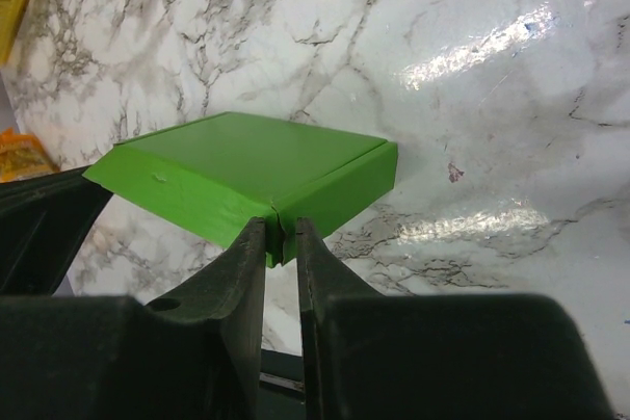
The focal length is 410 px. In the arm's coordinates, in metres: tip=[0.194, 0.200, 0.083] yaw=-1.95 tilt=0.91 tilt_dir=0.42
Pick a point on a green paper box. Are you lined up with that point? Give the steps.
Green paper box: pixel (210, 173)
Going straight down, the gripper lands at: (336, 205)
Gap right in the image ≈ -0.046 m
Gap up in the image ≈ 0.012 m
Image right, in the arm's axes = (cos(yaw), sin(yaw)) = (cos(-1.95), sin(-1.95)) = (-0.370, -0.929)
Image up, in the arm's axes = (-sin(yaw), cos(yaw)) = (0.929, -0.370)
Move = gap right × image right + gap up × image up = -0.046 × (-0.370, -0.929) + 0.012 × (0.929, -0.370) = (0.028, 0.038) m
Target = tip + move = (0.194, 0.200) + (0.028, 0.038) = (0.222, 0.238) m
Distance to move = √(0.028² + 0.038²) = 0.047 m
Lined up (within 0.02 m)? 0.047 ≥ 0.02, so no
